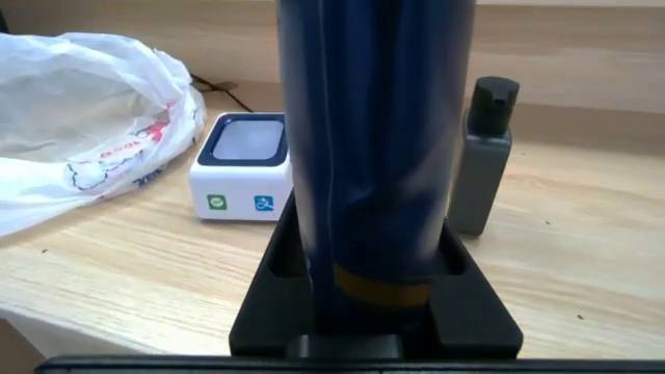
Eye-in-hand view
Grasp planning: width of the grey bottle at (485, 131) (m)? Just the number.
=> 0.034
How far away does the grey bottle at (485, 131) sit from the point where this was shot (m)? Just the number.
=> 0.260
